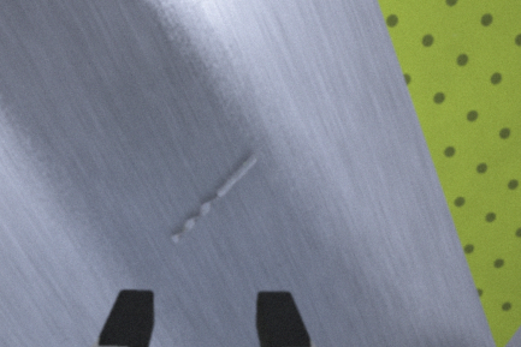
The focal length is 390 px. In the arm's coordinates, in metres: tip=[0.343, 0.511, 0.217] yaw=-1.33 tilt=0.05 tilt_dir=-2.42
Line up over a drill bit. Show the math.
Drill bit: pixel (218, 195)
Going straight down, the gripper lands at: (201, 169)
Offset right in the picture ≈ 0.010 m
Offset up in the picture ≈ -0.014 m
Picture right, in the arm's axes = (cos(yaw), sin(yaw)) = (cos(-1.33), sin(-1.33)) = (0.238, -0.971)
Picture up, in the arm's axes = (-sin(yaw), cos(yaw)) = (0.971, 0.238)
Move = offset right × picture right + offset up × picture up = 0.010 × (0.238, -0.971) + (-0.014) × (0.971, 0.238) = (-0.011, -0.013) m
New position = tip + move = (0.343, 0.511) + (-0.011, -0.013) = (0.332, 0.498) m
Length of the move = √((-0.011)² + (-0.013)²) = 0.017 m
Lined up to begin with (within 0.02 m)? 0.017 < 0.02, so yes
